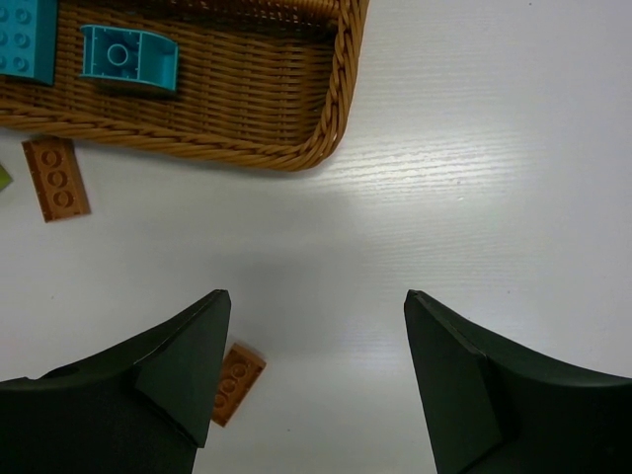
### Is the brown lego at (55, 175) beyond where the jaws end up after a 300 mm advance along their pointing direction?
nope

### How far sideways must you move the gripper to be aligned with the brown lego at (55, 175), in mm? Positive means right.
-205

